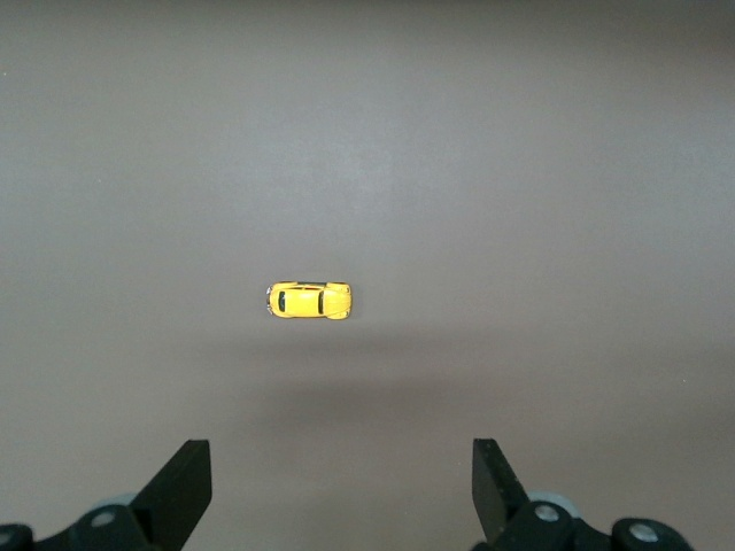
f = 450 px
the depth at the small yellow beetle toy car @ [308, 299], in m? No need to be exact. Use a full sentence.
From the lens, the small yellow beetle toy car @ [308, 299] is about 0.57 m away.
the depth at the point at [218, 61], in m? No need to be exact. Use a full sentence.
From the lens, the point at [218, 61] is about 0.57 m away.
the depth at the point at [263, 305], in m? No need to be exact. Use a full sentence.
From the lens, the point at [263, 305] is about 0.60 m away.
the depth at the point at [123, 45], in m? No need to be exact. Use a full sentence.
From the lens, the point at [123, 45] is about 0.56 m away.
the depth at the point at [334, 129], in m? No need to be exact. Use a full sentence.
From the lens, the point at [334, 129] is about 0.58 m away.
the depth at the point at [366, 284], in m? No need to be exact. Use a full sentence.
From the lens, the point at [366, 284] is about 0.60 m away.
